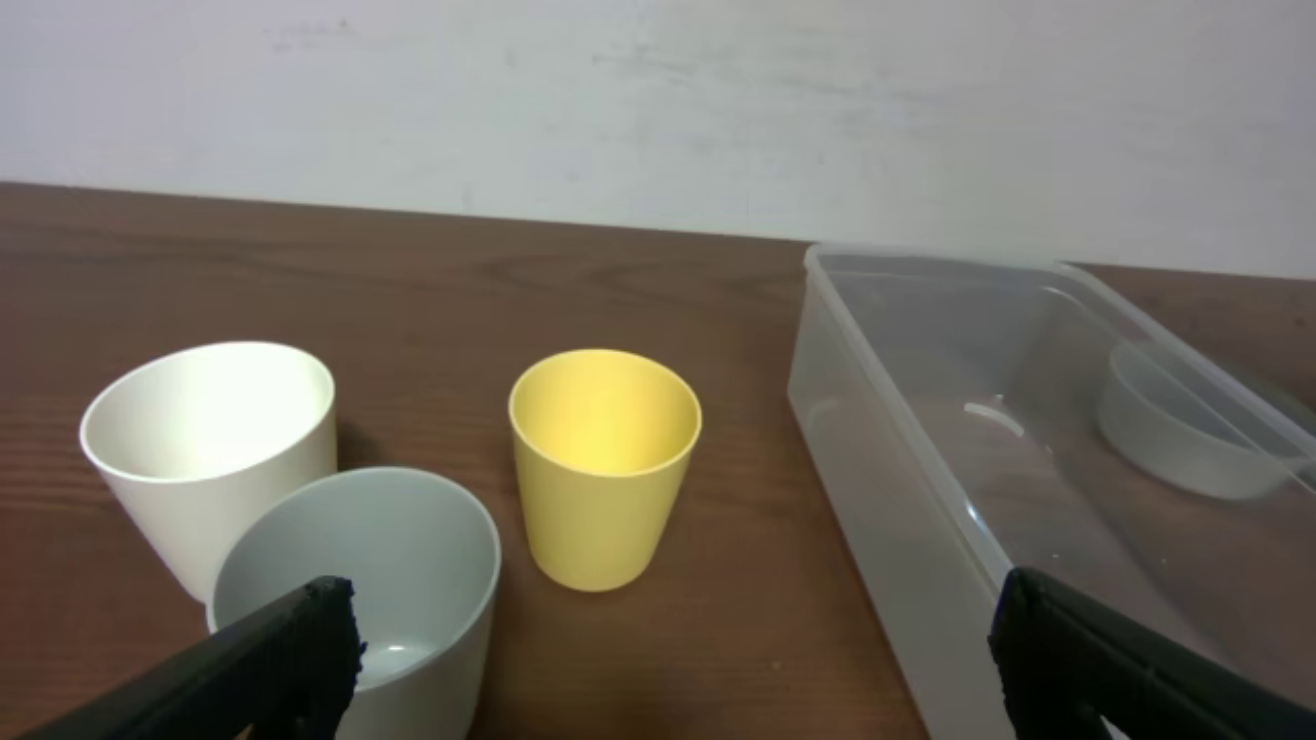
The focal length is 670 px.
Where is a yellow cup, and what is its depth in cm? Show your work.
Location: (601, 403)
Endpoints: (605, 350), (605, 588)
Span in pixels = 588 − 350 = 238 px
Physical span ≈ 10.2 cm
Distance from the camera = focal length × physical span / span in pixels = 670 × 10.2 / 238 = 28.7 cm
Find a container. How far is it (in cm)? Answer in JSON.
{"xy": [953, 362], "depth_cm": 42.9}
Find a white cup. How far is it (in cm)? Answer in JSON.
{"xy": [208, 434], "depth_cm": 26.7}
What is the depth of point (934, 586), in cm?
24.1
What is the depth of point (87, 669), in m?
0.237
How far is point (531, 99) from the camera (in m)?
0.536
